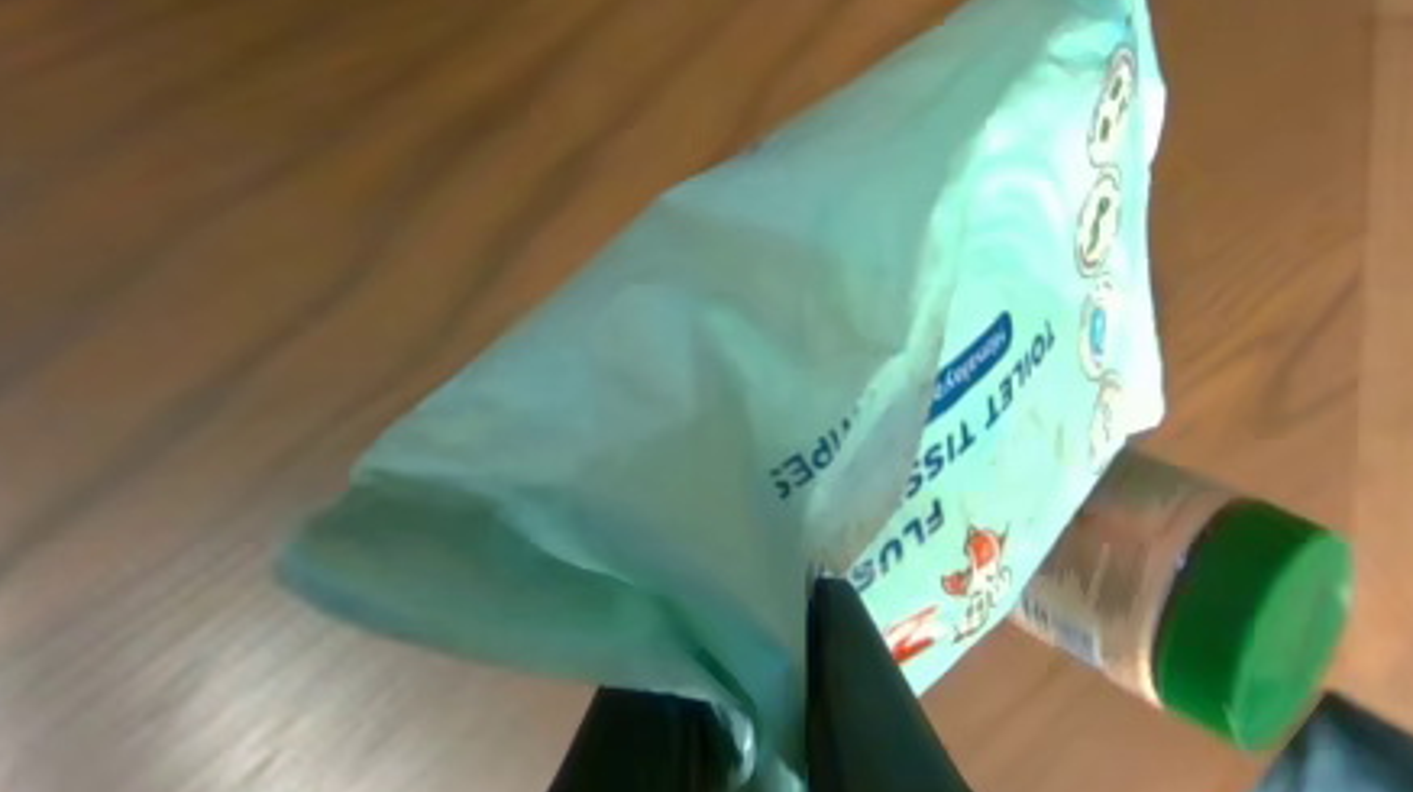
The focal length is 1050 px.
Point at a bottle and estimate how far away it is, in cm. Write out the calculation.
Pixel: (1194, 586)
Endpoints: (1145, 697), (1240, 499)
Span in pixels = √((1240 - 1145)² + (697 - 499)²) = 220 px
Physical span ≈ 6.2 cm
Distance = focal length × physical span / span in pixels = 1050 × 6.2 / 220 = 29.6 cm
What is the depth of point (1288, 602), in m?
0.280
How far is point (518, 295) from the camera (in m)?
0.215
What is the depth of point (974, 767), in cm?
37.0
